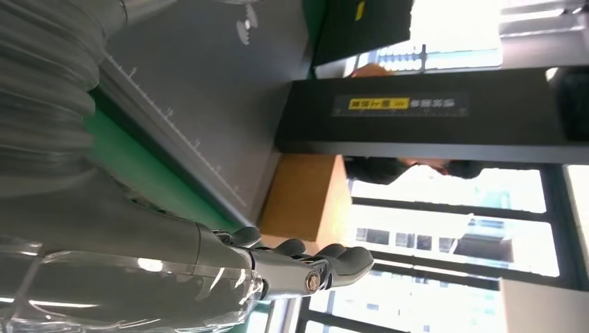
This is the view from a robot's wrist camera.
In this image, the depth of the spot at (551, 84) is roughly 45.0 centimeters.
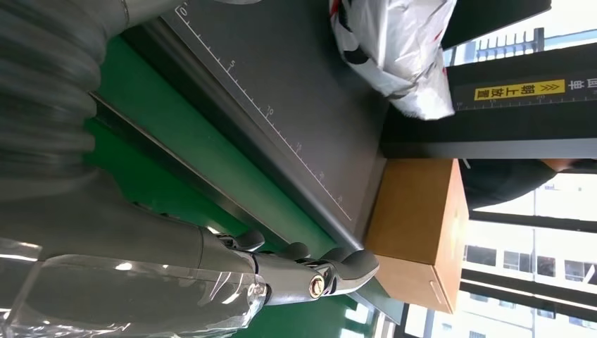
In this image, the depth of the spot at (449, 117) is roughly 45.6 centimeters.
